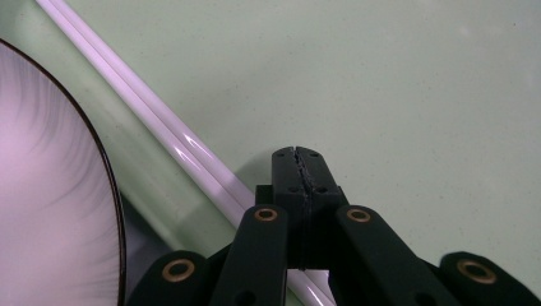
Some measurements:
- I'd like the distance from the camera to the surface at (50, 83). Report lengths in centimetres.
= 8.4
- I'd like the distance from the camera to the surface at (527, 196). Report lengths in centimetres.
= 13.7
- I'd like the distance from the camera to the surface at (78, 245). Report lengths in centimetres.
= 8.5
